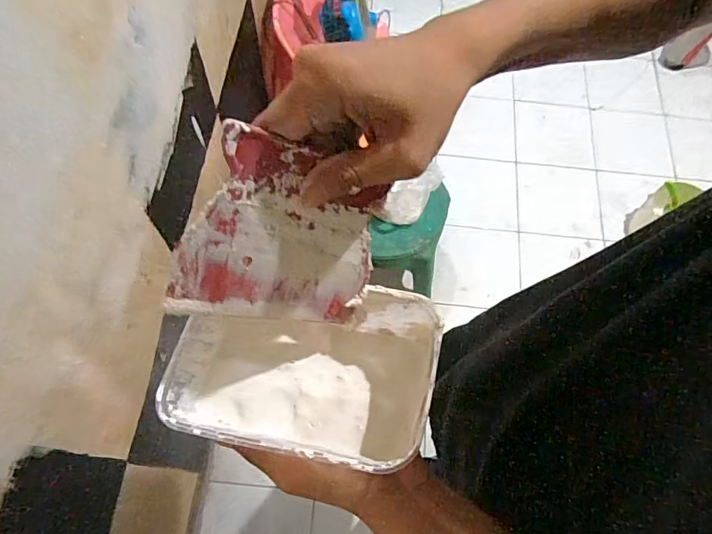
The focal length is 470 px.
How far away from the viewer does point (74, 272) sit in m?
0.633

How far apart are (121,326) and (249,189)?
618 mm

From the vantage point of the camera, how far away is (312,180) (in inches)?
10.19

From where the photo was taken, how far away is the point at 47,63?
56.3 cm

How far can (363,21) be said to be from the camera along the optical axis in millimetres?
1455

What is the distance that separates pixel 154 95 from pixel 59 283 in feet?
1.243

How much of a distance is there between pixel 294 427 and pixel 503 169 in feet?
5.151

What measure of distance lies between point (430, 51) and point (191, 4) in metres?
0.904

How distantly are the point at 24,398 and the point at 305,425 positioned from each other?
17.15 inches

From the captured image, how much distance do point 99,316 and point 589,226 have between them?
1.543 meters

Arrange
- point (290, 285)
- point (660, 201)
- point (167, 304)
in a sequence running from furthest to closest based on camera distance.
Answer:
point (660, 201) > point (290, 285) > point (167, 304)

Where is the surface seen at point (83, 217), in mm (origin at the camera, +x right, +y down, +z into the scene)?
(-363, -62, 643)

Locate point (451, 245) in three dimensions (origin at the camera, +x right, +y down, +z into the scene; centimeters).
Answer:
(32.1, -6.4, 159.0)

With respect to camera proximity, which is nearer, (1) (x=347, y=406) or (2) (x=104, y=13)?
(1) (x=347, y=406)

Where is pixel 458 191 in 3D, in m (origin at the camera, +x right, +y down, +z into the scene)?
(0.359, -0.255, 1.674)

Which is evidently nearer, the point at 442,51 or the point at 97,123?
the point at 442,51

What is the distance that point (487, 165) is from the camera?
67.30 inches

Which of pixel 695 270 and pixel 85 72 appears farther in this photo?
pixel 85 72

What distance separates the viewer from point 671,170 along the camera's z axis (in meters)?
1.961

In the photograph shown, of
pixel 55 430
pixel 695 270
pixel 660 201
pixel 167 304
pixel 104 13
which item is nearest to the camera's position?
pixel 167 304

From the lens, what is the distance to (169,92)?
2.918 ft

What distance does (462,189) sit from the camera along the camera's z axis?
1669mm

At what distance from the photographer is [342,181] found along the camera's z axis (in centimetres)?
26.2
